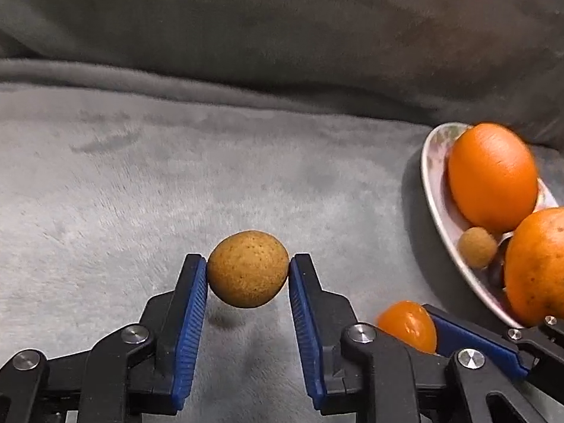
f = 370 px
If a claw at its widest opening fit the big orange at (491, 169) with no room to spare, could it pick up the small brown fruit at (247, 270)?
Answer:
yes
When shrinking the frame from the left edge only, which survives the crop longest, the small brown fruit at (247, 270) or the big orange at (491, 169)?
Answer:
the big orange
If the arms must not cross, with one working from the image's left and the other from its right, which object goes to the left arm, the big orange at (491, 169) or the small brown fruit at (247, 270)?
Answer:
the small brown fruit
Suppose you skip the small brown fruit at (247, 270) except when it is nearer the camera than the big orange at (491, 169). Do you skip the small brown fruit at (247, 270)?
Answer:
no
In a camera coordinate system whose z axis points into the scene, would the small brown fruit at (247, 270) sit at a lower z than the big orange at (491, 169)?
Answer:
yes
